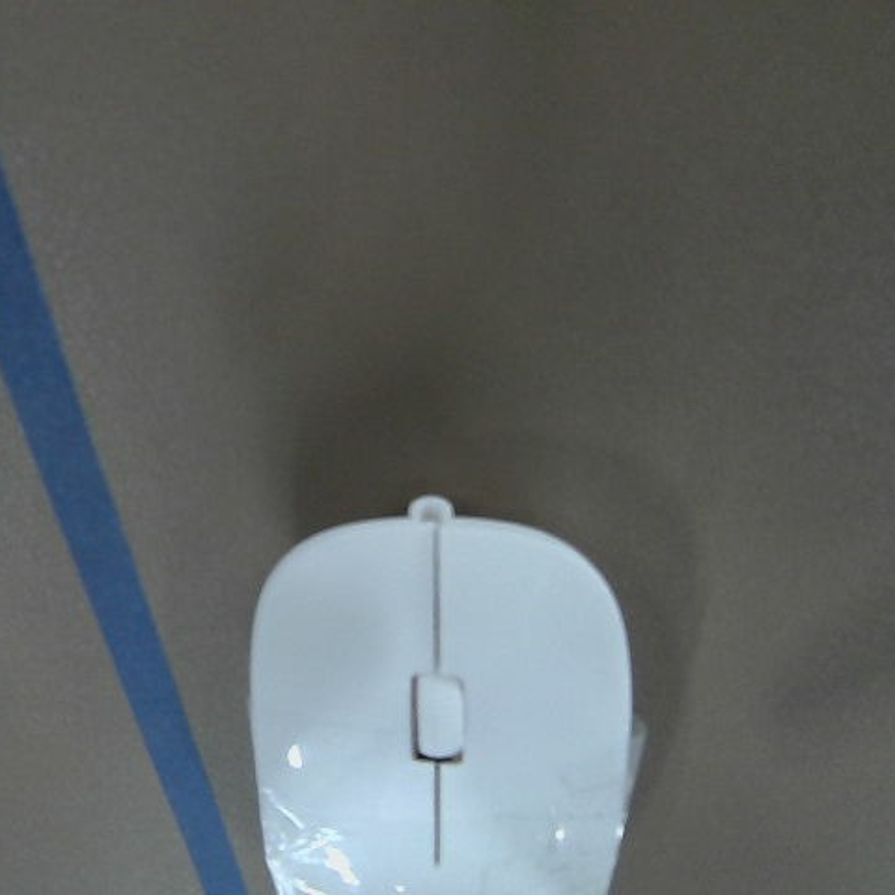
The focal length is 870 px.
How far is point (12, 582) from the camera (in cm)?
15.1
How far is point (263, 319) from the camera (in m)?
0.123
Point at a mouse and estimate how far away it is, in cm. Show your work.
Location: (442, 662)
Opposite edges: (250, 695), (631, 695)
Size in pixels = 631 - 250 = 381 px
Physical size ≈ 5.8 cm
Depth = focal length * physical size / size in pixels = 870 * 5.8 / 381 = 13.2 cm
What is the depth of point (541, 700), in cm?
13.0
